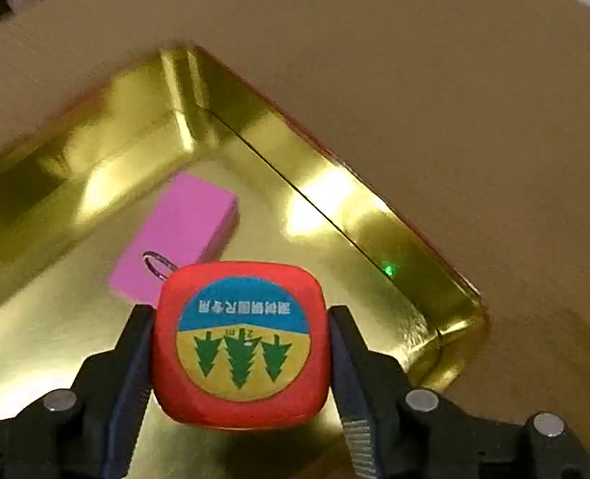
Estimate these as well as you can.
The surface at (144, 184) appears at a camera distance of 8.4 in.
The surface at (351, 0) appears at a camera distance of 11.1 in.
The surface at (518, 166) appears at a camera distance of 8.4 in.
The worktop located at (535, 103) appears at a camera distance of 9.1 in.
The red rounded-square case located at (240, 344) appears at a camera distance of 4.1 in.
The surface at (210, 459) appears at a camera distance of 6.4 in.
